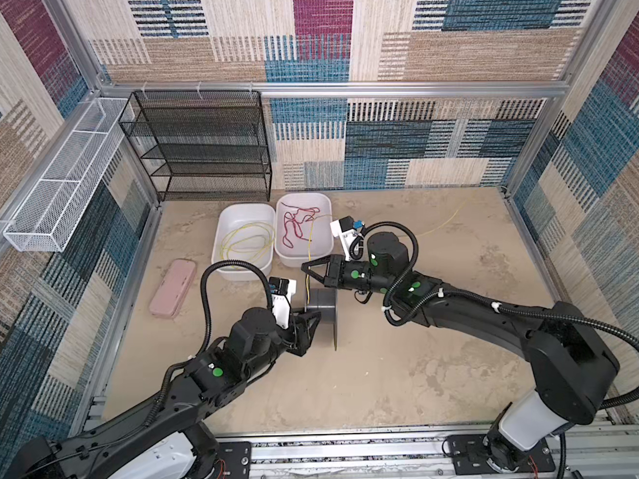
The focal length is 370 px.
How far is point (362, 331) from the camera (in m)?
0.942
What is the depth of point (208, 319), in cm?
65.0
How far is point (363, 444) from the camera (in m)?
0.776
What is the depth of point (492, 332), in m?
0.533
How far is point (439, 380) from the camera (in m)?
0.849
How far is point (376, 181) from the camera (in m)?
1.263
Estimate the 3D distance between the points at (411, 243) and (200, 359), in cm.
42.0
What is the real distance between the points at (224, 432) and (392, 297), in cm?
47.5
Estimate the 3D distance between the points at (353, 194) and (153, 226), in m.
0.660
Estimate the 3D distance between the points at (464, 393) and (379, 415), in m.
0.200
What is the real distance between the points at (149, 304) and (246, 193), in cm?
39.2
